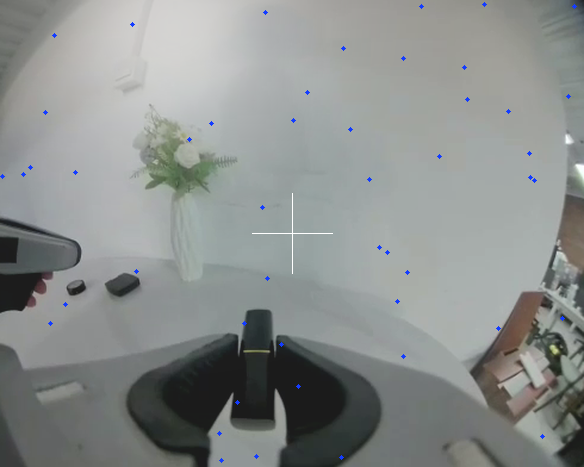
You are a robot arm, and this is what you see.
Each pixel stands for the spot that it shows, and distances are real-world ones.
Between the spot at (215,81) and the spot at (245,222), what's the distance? approx. 368 millimetres
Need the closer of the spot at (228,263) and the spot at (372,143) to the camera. the spot at (372,143)
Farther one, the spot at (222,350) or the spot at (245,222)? the spot at (245,222)
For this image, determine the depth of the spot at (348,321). approx. 327 millimetres
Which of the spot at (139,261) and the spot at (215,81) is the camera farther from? the spot at (139,261)
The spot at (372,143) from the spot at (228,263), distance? approx. 480 millimetres
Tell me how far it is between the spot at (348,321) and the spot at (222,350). approx. 306 millimetres
